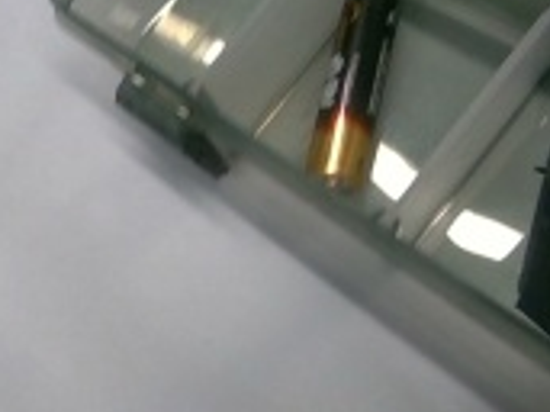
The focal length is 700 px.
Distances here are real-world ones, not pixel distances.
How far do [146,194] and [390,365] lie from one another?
75 millimetres

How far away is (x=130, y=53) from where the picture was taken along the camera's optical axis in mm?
154

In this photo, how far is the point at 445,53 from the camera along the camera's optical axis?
18.4 centimetres

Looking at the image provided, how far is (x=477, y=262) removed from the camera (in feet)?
0.564

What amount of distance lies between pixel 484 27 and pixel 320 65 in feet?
0.130

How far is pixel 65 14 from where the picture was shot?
0.160 metres

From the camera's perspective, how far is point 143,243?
186 millimetres

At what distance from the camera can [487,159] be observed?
0.177 m

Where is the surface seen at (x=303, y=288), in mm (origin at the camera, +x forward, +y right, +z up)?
(176, 6, -20)

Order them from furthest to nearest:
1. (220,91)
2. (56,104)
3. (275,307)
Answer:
(56,104) → (275,307) → (220,91)

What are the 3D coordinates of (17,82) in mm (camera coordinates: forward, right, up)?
(206, -80, 39)

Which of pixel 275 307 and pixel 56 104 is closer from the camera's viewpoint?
pixel 275 307

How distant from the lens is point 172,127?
15.8 centimetres

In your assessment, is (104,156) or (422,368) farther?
(104,156)

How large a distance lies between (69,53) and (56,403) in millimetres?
103

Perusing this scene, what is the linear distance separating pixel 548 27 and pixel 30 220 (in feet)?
0.445

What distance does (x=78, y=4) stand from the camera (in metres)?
0.168

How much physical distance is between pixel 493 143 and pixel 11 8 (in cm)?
14.9

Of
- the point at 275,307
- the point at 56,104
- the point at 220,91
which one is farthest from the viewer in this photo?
the point at 56,104

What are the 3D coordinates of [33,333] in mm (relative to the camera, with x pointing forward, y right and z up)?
(184, -66, -35)

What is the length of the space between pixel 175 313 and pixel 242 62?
0.218 ft

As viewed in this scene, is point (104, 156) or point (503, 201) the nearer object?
point (503, 201)

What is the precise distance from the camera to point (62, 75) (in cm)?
20.4
